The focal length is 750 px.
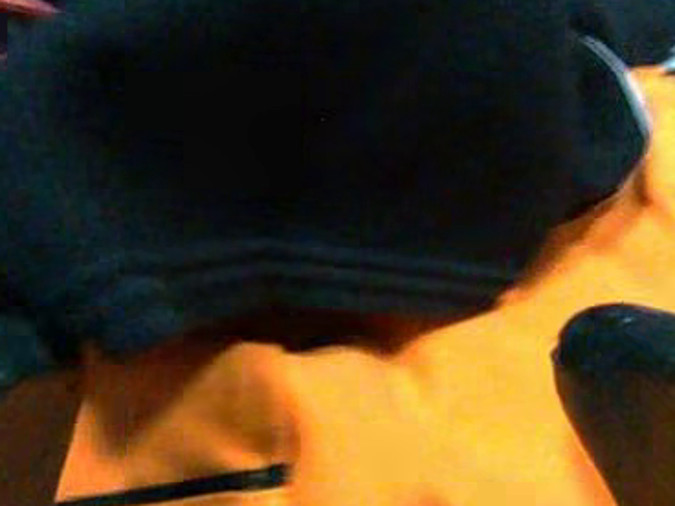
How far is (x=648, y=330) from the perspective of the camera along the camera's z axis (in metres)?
0.083

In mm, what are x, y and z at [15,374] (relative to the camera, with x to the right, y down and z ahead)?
(-34, 13, 75)

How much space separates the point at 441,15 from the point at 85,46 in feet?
0.202

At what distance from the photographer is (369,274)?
0.137m

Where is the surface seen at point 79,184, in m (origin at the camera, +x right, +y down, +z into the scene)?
(-0.037, -0.010, 0.105)

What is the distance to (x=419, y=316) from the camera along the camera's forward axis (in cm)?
15.3

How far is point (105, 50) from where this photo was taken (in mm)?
103

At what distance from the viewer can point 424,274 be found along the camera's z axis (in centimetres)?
14.5

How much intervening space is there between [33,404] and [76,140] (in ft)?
0.135

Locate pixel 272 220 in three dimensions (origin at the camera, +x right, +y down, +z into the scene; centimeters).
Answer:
(-1.1, -0.5, 12.6)

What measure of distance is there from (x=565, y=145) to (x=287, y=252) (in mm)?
65

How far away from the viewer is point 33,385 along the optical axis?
0.079 m

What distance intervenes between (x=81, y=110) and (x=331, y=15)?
0.042 meters

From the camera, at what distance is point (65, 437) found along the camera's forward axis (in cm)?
9.2

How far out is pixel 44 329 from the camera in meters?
0.086

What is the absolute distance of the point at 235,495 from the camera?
5.05 inches

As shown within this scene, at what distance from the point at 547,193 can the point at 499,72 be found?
0.030 meters
